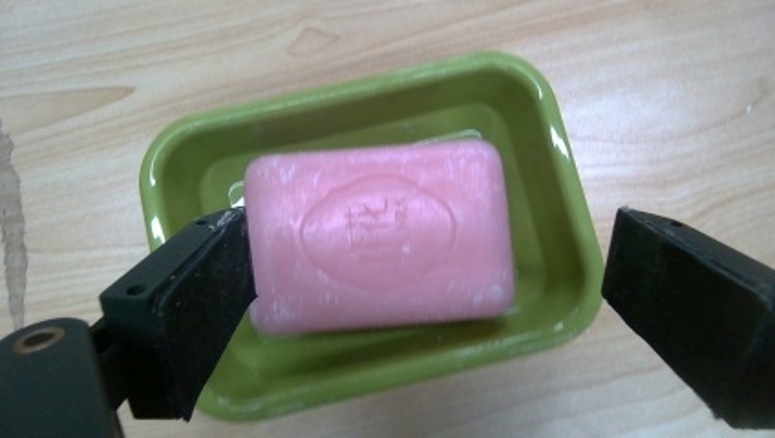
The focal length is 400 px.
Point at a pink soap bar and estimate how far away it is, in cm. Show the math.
Position in the image: (381, 239)
Edges: (371, 149), (384, 325)
Size in pixels = sqrt((384 - 371)**2 + (325 - 149)**2) = 176 px
True size ~ 4.8 cm
Distance = focal length * true size / size in pixels = 400 * 4.8 / 176 = 10.9 cm
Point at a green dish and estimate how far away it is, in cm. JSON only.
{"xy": [477, 95], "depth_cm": 13.4}
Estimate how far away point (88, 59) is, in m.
0.159
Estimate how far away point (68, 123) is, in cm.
15.6
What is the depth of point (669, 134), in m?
0.156
